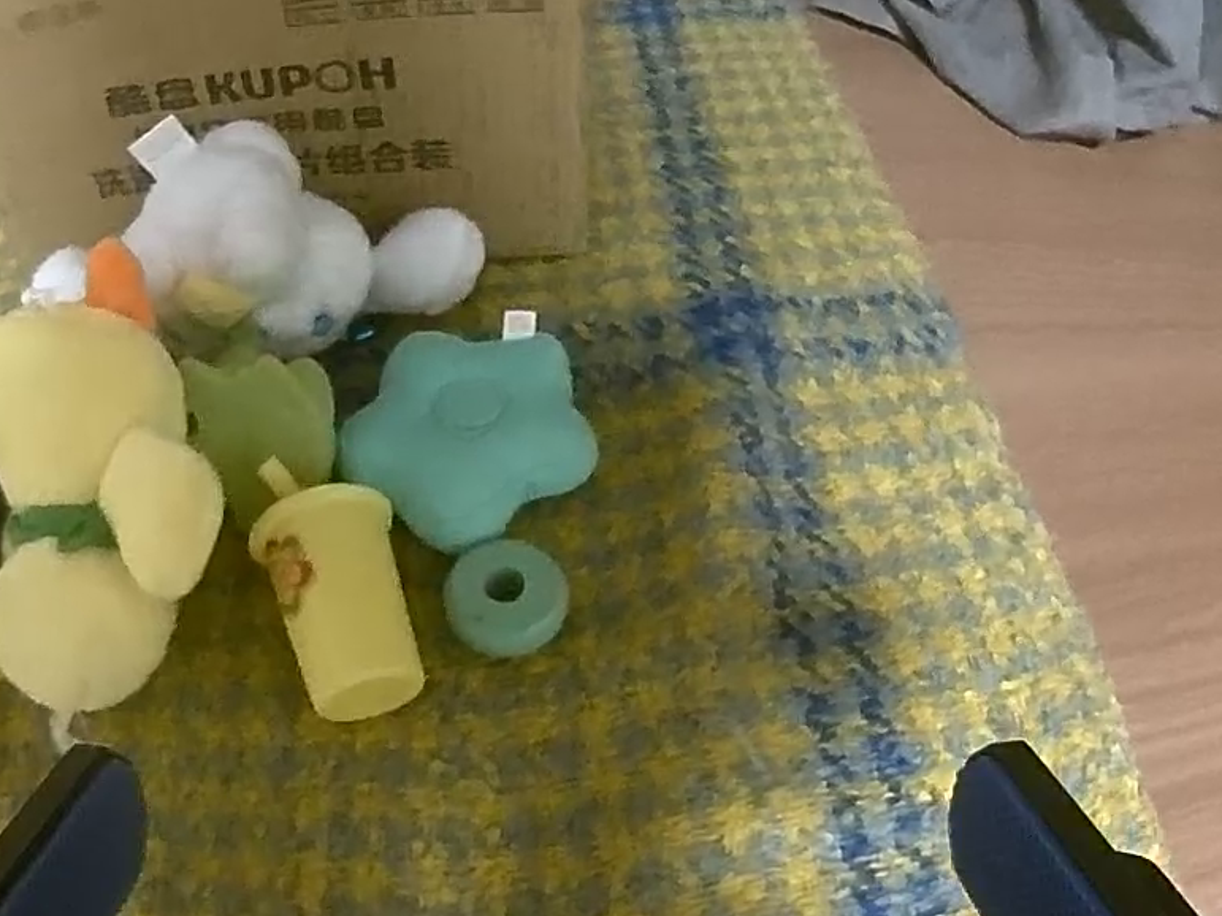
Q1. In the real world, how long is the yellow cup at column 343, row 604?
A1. Estimated 6.4cm.

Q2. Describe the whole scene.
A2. A yellow and blue plaid cloth covers much of a wood-grain surface, with a grey cloth in the top right corner. On the left are a white plush, a yellow plush, a green toy, a teal flower-shaped toy, a yellow cup-shaped toy and a teal ring, with a printed cardboard box behind them. Two dark gripper fingers reach in from the bottom corners.

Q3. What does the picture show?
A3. Several soft toys lie on a yellow and blue plaid cloth in front of a cardboard box, with two dark gripper fingers at the bottom edge.

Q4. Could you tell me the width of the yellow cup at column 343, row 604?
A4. Something like 3.4cm.

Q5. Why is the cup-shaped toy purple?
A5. The cup-shaped toy is yellow, not purple.

